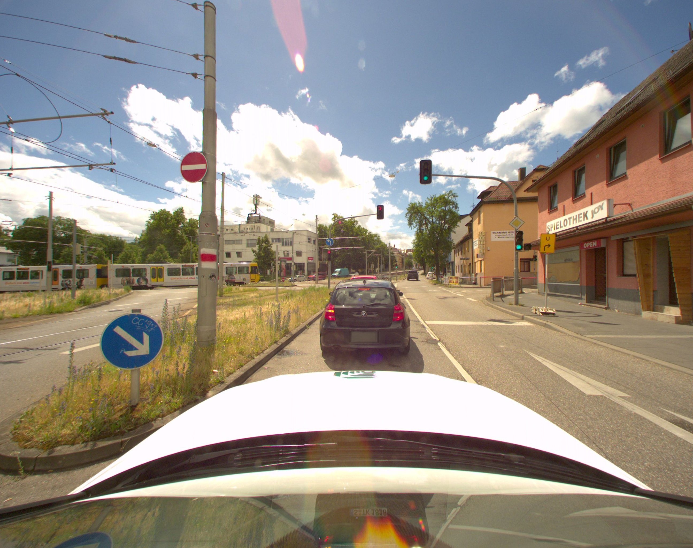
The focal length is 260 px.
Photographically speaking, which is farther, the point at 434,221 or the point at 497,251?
the point at 434,221

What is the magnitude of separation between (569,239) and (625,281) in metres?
2.87

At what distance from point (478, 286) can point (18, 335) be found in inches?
1094

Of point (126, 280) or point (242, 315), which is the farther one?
point (126, 280)

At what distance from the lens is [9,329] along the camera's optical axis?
7.86m

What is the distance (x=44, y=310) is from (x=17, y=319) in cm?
124

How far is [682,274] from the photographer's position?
6982 mm

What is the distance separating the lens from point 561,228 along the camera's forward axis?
37.5 feet

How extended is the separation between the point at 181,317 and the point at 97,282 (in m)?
34.4

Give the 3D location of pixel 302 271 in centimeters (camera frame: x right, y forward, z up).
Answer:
(-1251, 6664, 16)

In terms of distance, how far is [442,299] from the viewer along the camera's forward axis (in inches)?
580

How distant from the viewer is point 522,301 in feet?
37.2

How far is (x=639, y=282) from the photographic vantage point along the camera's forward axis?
26.7 ft

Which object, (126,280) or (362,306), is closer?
(362,306)

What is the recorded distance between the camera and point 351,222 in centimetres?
7579

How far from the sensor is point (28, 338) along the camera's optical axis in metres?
6.56

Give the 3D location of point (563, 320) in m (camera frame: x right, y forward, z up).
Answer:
(6.12, 7.48, -1.36)

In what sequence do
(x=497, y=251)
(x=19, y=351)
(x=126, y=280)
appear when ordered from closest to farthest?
(x=19, y=351), (x=497, y=251), (x=126, y=280)

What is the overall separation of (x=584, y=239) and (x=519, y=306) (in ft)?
13.4

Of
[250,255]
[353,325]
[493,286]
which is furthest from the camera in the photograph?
[250,255]

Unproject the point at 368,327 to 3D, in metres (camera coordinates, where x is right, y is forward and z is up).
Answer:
(0.29, 4.36, -0.91)

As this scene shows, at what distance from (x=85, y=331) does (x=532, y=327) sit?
41.6 ft

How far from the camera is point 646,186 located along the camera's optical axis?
8199mm
